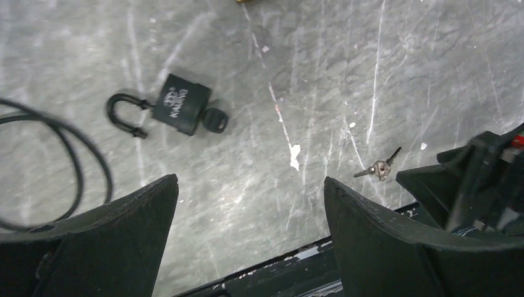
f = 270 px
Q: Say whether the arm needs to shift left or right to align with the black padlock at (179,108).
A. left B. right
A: A
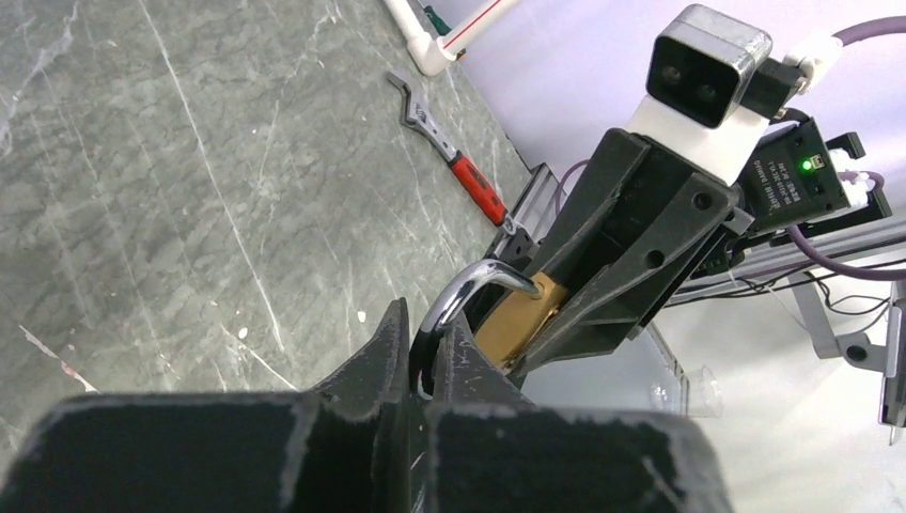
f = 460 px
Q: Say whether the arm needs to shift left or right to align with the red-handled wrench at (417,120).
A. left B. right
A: A
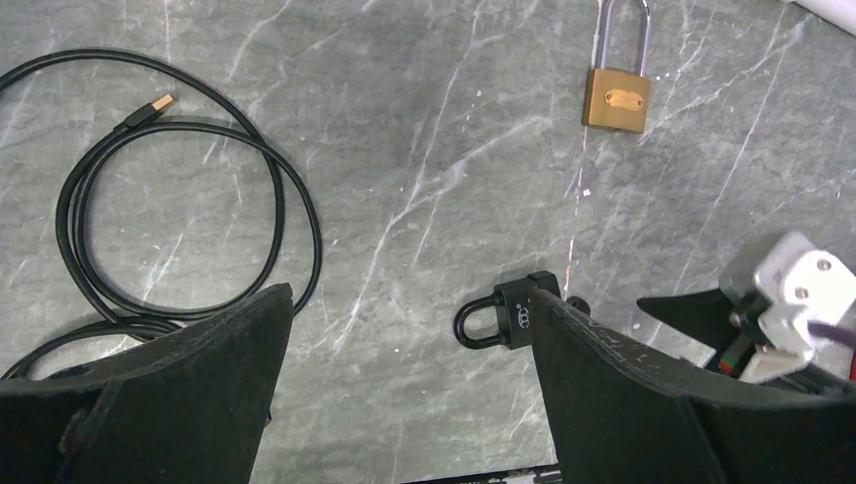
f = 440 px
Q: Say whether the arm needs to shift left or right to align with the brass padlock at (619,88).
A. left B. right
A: B
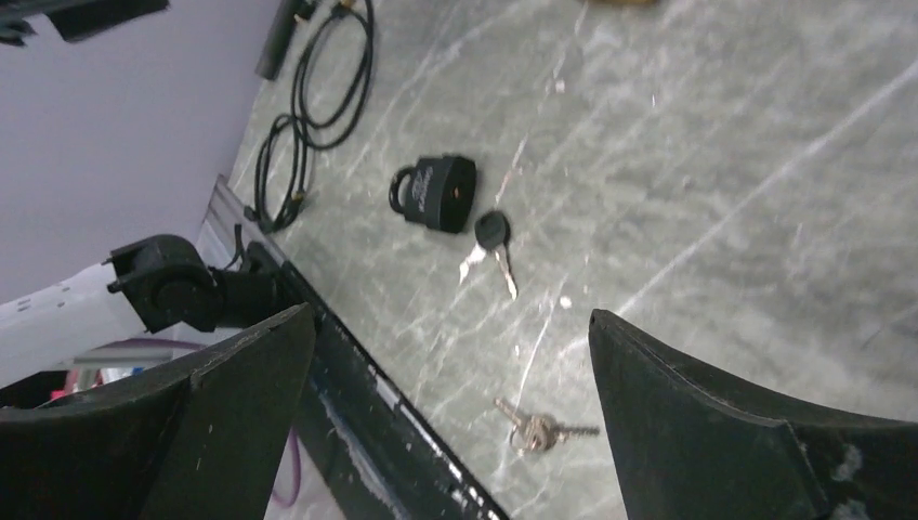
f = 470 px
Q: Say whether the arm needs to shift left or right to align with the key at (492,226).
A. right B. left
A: A
